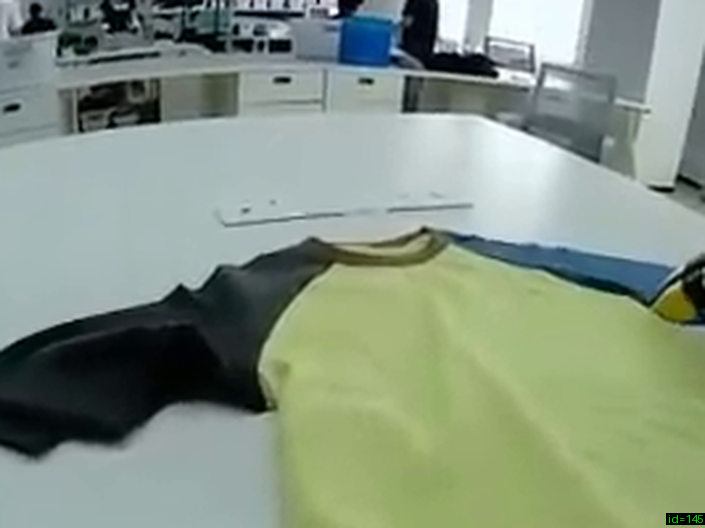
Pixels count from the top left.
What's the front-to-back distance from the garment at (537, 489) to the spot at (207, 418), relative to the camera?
3.9 cm.
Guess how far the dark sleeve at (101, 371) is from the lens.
29.1 cm.
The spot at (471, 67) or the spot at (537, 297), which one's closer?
The spot at (537, 297).
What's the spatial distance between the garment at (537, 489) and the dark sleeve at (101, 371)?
24.3 cm.
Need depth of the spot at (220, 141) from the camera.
88.0 cm.
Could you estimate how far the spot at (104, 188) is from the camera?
64.8 cm.
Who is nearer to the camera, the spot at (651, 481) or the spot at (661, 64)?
The spot at (651, 481).
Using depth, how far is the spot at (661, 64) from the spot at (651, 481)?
447.8 cm.
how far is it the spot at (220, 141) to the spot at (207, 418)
67.6 cm.
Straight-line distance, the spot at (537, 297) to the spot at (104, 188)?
52.1 cm.
